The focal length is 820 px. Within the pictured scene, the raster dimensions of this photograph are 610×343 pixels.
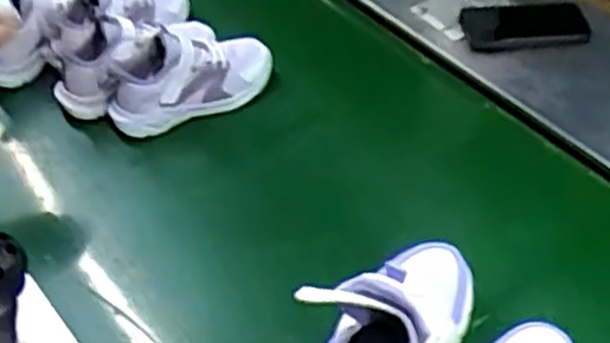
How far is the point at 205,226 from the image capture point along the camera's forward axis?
1062mm

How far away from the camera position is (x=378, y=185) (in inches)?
39.95

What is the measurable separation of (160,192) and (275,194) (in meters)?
0.145

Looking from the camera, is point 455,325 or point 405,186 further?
point 405,186

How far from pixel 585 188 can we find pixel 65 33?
0.677m

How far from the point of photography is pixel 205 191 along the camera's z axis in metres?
1.035

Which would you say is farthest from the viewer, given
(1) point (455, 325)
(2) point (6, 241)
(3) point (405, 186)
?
(3) point (405, 186)

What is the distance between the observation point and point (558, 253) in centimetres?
85.1

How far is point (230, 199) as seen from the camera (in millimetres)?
1044

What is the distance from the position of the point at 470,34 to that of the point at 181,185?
0.416 metres

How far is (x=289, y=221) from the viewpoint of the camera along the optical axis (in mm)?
1051

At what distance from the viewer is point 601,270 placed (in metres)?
0.839

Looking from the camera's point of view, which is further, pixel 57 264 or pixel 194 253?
pixel 194 253

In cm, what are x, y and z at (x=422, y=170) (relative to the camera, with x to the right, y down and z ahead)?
(14.2, -0.1, 98.5)

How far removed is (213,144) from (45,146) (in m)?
0.225

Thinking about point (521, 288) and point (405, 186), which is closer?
point (521, 288)

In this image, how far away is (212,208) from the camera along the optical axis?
1049 millimetres

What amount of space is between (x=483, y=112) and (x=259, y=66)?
284 millimetres

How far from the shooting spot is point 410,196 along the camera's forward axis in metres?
0.980

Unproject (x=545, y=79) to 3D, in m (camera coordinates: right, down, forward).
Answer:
(0.308, -0.118, 1.031)

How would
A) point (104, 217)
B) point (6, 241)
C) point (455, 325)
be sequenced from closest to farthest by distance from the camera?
point (6, 241)
point (455, 325)
point (104, 217)

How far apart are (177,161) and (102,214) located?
0.147m

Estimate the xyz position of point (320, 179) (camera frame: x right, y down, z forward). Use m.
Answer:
(0.019, 0.010, 1.025)
